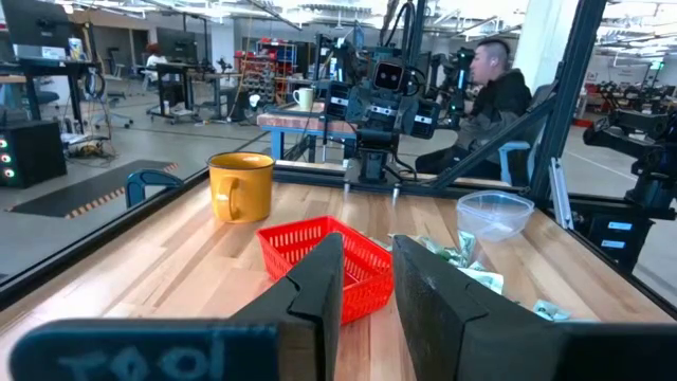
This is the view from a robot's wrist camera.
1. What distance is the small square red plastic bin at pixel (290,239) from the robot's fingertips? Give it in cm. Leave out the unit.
34.6
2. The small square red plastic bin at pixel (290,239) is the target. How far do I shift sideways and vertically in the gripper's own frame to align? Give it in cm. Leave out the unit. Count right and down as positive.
-7.7, 15.2
